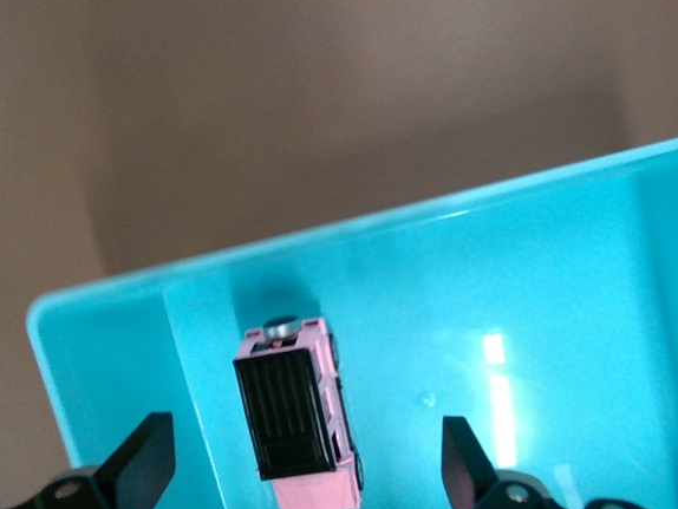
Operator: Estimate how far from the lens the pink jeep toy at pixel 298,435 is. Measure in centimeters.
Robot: That's 23 centimeters.
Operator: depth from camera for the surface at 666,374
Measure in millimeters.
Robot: About 265 millimeters from the camera.
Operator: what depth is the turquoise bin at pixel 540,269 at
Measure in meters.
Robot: It's about 0.27 meters away.
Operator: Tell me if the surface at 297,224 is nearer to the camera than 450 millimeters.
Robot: yes
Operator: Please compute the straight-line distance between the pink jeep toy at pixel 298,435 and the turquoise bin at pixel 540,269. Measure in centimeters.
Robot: Approximately 17 centimeters.
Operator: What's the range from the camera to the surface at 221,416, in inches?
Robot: Maybe 12 inches.
